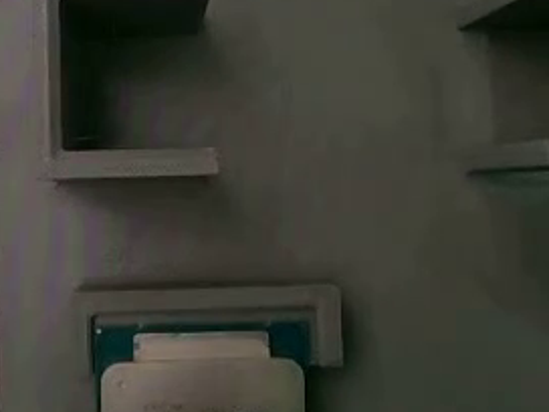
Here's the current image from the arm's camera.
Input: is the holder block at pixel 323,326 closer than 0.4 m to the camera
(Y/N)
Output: Y
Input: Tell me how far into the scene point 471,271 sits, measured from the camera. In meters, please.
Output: 0.193
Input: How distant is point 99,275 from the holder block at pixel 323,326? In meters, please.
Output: 0.051
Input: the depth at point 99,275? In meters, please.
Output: 0.180
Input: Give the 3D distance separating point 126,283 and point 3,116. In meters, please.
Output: 0.047
